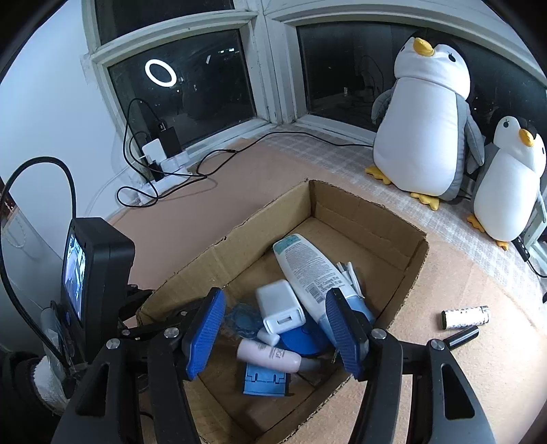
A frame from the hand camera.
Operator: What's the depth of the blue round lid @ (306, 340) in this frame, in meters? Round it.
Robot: 0.17 m.
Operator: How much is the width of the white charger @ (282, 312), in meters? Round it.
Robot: 0.04 m.
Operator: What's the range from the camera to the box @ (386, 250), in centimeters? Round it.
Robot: 22 cm.
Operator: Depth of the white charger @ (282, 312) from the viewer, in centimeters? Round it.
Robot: 18 cm.
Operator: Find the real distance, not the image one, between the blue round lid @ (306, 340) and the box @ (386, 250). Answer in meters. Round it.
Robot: 0.14 m.
